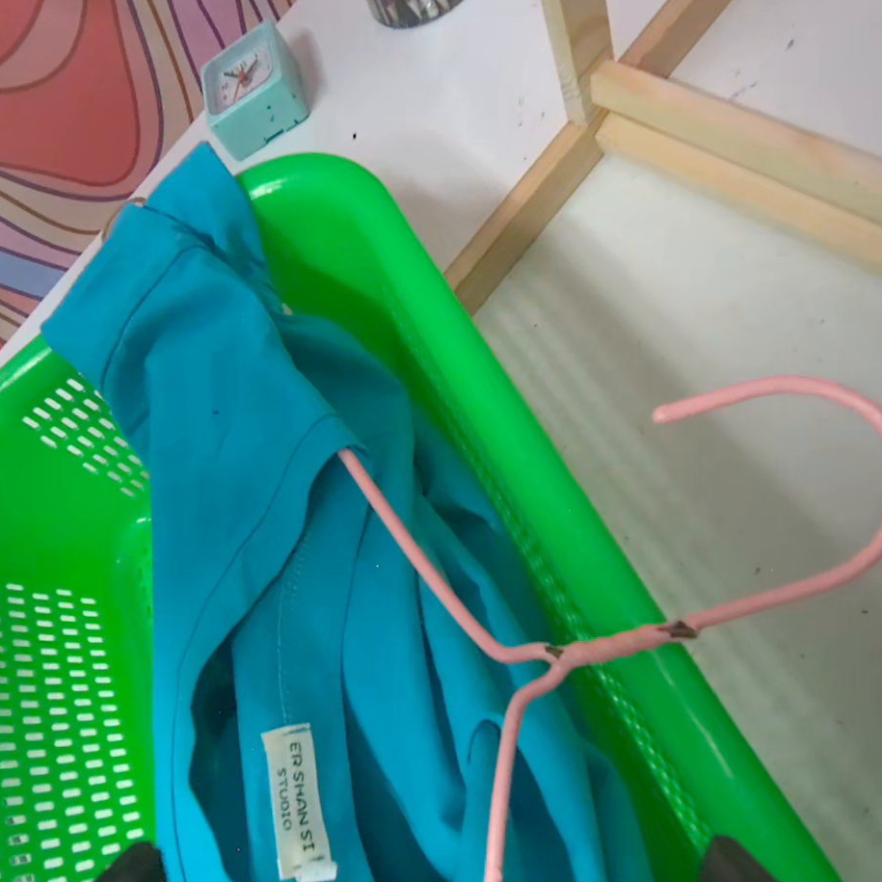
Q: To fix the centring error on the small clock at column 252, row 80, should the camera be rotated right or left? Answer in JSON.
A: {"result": "left"}
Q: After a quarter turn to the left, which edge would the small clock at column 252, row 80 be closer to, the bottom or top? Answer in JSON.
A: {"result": "bottom"}
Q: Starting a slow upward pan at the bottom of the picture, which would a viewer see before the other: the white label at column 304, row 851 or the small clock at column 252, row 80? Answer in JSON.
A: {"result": "the white label"}
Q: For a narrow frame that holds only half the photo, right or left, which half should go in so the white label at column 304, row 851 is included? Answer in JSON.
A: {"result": "left"}
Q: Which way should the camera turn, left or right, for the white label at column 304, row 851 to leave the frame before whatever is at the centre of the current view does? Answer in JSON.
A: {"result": "right"}
